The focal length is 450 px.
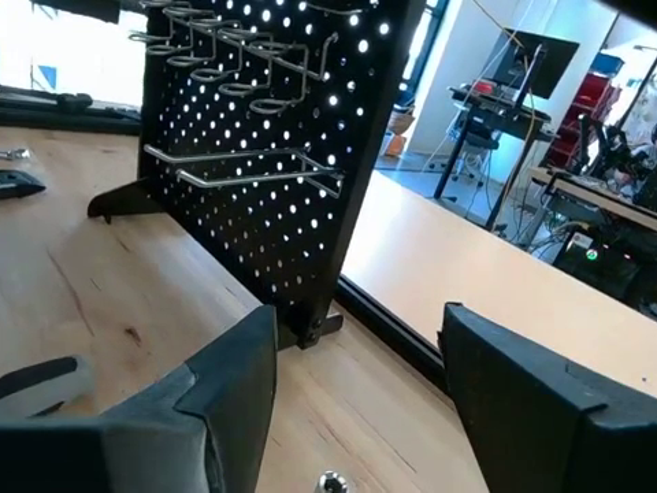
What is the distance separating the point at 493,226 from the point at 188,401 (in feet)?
12.229

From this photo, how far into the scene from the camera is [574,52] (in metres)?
2.771

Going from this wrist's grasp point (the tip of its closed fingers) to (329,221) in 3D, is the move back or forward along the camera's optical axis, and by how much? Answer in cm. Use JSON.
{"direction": "forward", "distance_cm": 19.1}

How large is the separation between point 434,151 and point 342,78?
5.546 metres

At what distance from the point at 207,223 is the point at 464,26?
534.3 centimetres

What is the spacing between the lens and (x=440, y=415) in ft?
1.153

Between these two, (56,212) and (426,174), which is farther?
(426,174)

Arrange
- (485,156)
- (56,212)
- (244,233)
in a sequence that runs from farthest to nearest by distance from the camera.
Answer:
(485,156) → (56,212) → (244,233)

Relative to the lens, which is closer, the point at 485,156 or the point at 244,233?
the point at 244,233

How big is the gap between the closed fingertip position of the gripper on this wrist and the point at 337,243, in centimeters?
18.9

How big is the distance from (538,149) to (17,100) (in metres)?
3.376

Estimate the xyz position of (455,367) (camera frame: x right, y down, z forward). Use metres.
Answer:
(0.028, 0.026, 0.096)

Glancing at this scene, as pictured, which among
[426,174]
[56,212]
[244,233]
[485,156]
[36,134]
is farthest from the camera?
[426,174]

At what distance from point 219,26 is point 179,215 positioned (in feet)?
0.641

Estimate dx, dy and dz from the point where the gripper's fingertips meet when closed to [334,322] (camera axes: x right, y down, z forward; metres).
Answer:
(-0.003, 0.050, 0.294)

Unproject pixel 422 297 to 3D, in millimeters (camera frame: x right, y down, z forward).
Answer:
(122, 67, 578)

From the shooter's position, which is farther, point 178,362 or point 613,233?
point 613,233

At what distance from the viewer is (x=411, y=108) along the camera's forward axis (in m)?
5.323

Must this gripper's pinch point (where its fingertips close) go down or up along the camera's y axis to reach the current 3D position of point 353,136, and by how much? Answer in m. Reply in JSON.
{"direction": "up", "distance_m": 0.085}

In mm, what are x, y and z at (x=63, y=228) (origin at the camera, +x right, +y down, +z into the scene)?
(-260, -18, 428)

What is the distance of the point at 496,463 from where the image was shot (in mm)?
80

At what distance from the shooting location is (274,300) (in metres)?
0.367

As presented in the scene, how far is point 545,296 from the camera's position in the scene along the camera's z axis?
769mm

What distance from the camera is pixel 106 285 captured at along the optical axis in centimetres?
37.0

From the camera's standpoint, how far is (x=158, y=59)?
42.8 centimetres

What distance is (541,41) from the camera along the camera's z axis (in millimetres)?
2842

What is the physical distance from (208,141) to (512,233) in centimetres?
349.3
